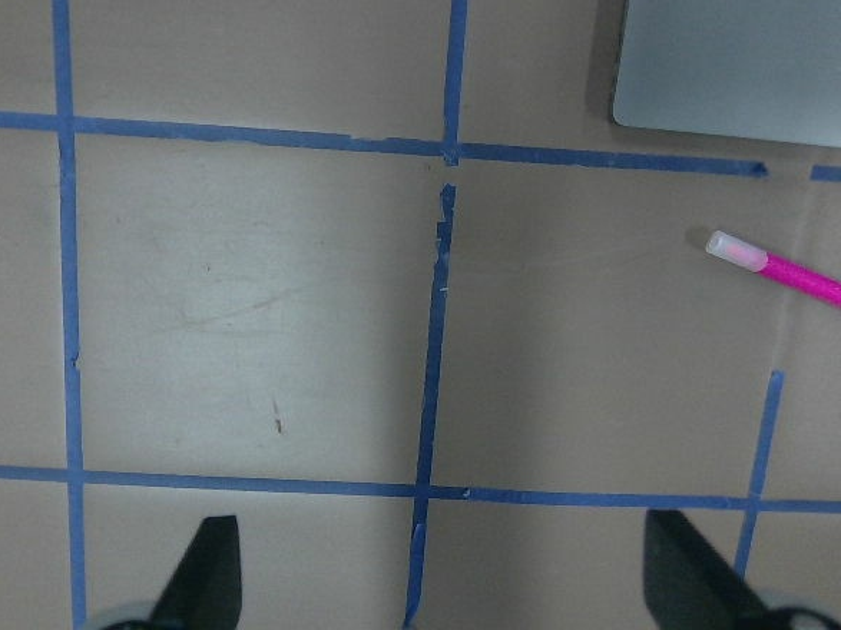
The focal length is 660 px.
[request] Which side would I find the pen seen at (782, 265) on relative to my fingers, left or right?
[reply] Right.
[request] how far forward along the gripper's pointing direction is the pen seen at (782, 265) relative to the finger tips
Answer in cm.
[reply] 28.6 cm.
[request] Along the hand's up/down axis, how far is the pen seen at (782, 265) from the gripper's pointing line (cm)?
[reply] 4.1 cm up.
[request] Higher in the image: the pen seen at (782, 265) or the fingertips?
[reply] The pen seen at (782, 265).
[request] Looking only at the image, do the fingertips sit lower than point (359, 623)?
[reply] No.
